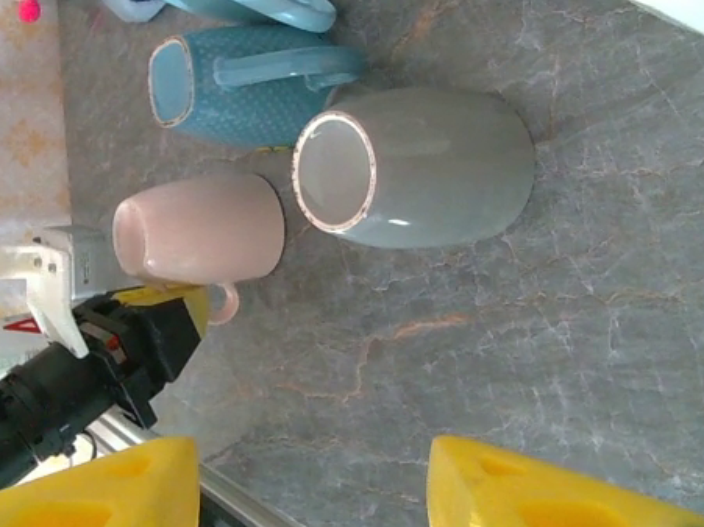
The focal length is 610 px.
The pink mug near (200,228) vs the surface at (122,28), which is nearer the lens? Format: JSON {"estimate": "pink mug near (200,228)"}
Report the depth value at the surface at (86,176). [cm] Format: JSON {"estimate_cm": 68.9}
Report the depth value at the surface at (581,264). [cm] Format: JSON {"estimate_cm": 29.8}
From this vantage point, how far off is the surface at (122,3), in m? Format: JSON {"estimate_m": 0.514}
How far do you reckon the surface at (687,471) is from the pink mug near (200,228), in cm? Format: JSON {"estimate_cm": 30.1}
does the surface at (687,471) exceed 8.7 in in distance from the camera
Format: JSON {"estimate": true}
